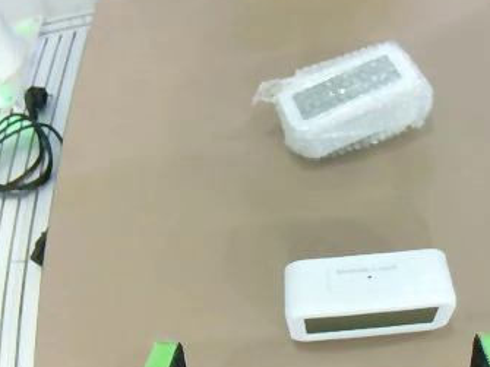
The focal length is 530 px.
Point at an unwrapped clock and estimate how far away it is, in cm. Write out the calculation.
Position in the image: (370, 293)
Endpoints: (285, 302), (452, 288)
Size in pixels = sqrt((452 - 285)^2 + (302 - 288)^2) = 168 px
Actual size: about 13.1 cm
Distance = focal length * actual size / size in pixels = 530 * 13.1 / 168 = 41.3 cm
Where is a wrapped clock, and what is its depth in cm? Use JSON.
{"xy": [350, 98], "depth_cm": 51.8}
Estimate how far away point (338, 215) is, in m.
0.52
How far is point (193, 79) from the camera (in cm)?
62.4
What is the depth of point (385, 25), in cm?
66.1
